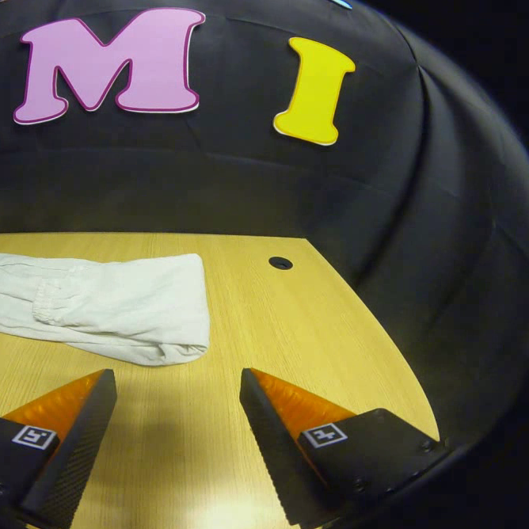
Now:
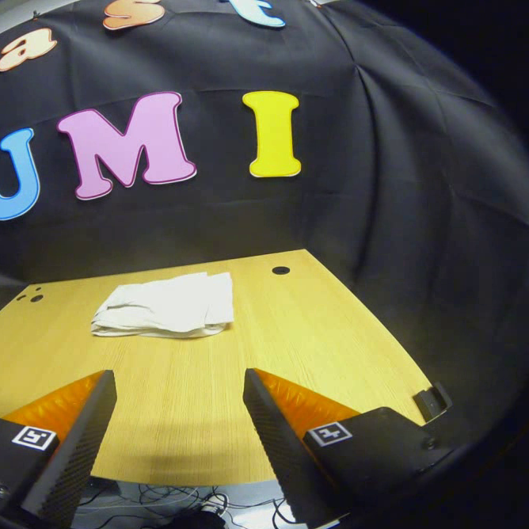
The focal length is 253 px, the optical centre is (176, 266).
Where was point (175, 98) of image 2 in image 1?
[196, 17]
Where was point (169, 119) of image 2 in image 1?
[178, 37]
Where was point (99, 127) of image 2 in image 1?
[75, 36]
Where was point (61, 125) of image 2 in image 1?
[26, 35]
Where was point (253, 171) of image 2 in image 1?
[277, 124]
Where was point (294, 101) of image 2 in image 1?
[350, 65]
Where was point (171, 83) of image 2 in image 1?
[197, 3]
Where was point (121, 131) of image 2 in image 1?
[104, 41]
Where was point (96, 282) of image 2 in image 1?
[30, 239]
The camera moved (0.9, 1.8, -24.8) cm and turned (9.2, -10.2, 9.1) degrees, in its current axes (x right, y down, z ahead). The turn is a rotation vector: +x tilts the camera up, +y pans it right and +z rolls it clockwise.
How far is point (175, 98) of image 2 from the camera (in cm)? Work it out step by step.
In image 1: (196, 17)
Lens distortion: too large to triangulate
Depth by eye ≈ 57.4 cm
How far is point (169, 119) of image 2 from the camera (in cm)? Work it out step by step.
In image 1: (178, 37)
Lens distortion: too large to triangulate
Depth by eye ≈ 60.7 cm
